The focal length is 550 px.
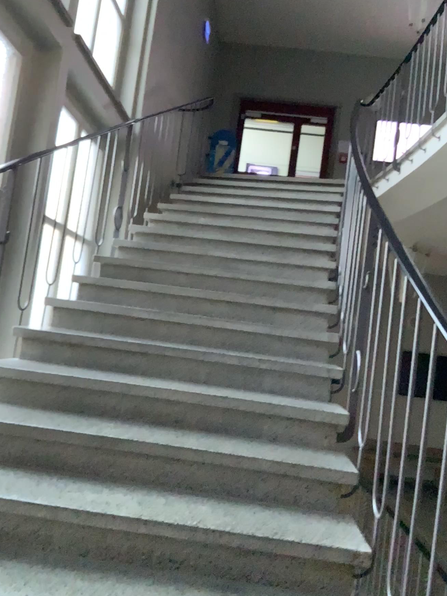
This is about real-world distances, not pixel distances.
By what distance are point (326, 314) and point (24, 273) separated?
1679 millimetres

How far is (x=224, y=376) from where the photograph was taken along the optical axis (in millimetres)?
2590

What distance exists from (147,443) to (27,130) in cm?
224

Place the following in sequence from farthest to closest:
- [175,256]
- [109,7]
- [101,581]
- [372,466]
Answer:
1. [109,7]
2. [175,256]
3. [372,466]
4. [101,581]

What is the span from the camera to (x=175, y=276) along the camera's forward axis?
3.55 metres

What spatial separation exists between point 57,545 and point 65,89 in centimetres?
305

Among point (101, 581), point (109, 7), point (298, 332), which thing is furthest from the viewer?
point (109, 7)

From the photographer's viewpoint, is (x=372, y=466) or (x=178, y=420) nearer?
(x=372, y=466)

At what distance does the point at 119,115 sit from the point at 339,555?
375 centimetres

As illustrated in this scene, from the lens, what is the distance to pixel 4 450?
203 centimetres

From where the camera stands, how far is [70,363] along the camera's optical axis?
262 cm

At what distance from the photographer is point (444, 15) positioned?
411cm

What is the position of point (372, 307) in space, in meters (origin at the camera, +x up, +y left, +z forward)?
(-0.04, -0.57, 2.08)

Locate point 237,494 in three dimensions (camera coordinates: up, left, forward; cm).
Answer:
(-70, -5, 197)

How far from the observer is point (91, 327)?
297 cm

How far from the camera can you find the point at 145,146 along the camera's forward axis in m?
4.70

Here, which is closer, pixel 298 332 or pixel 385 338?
pixel 385 338

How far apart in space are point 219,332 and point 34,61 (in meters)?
1.98

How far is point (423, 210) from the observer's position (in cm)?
498

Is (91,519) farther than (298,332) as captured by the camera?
No

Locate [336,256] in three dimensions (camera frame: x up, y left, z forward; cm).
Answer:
(28, -77, 372)

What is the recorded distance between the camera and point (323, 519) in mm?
1861

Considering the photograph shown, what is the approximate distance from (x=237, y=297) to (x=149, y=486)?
62.0 inches
